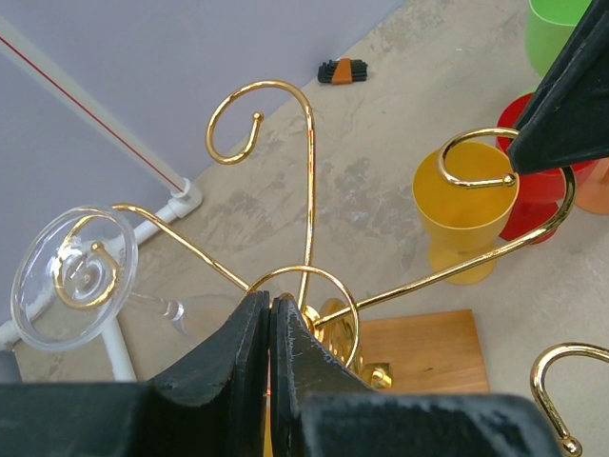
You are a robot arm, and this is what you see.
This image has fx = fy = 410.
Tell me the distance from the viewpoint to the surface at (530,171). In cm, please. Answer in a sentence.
Seen from the camera, the surface at (530,171) lies at a depth of 16.7 cm.
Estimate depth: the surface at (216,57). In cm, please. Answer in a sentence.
Along the camera's viewing axis, the surface at (216,57) is 54.5 cm out.
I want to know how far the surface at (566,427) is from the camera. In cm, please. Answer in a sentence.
Seen from the camera, the surface at (566,427) lies at a depth of 38.5 cm.
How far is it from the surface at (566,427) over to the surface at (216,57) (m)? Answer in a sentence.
Taking depth into account, the surface at (566,427) and the surface at (216,57) are 0.576 m apart.
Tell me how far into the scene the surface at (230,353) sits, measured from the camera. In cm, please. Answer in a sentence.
Relative to the camera, the surface at (230,353) sits at a depth of 8.8 cm.
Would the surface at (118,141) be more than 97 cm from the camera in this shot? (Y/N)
N
